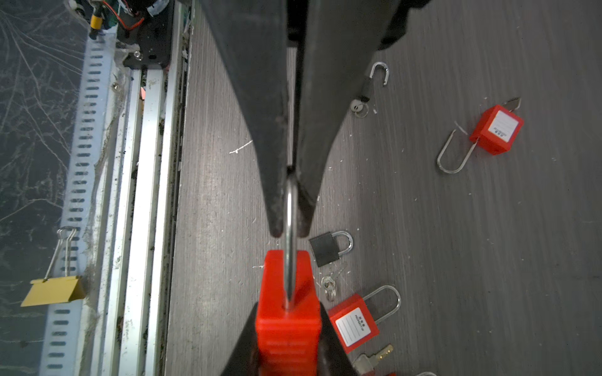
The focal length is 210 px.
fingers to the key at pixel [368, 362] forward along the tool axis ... 7.0 cm.
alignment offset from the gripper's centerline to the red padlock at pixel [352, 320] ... Right: 7.3 cm and down: 13.6 cm.
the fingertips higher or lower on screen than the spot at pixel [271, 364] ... Higher.
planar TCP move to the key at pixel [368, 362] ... Right: 9.6 cm and down: 18.7 cm.
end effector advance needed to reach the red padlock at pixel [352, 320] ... 8.3 cm.
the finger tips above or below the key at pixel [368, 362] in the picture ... Above.
